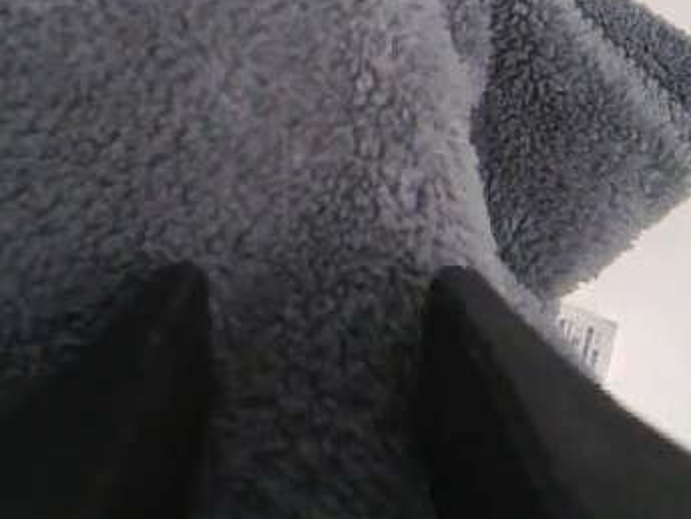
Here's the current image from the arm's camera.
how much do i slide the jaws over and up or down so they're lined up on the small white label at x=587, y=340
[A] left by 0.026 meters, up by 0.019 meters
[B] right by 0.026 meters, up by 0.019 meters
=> [B]
